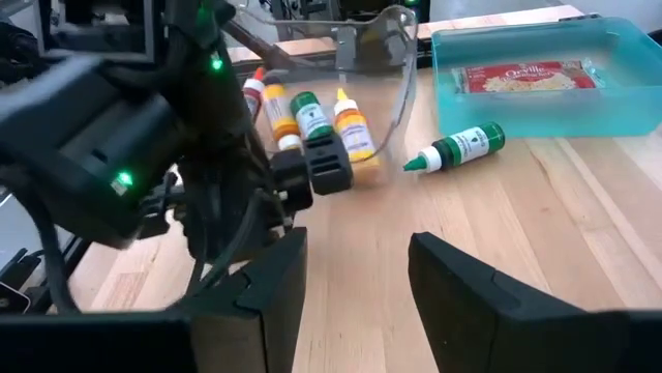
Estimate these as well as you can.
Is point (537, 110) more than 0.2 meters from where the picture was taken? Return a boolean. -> true
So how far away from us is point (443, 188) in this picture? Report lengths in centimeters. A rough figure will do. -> approx. 37 centimeters
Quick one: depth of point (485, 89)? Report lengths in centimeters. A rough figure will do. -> approx. 48 centimeters
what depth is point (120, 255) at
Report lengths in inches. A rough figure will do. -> approx. 15 inches
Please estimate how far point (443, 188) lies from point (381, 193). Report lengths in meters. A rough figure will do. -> approx. 0.07 meters
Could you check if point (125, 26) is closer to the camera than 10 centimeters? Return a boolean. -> false
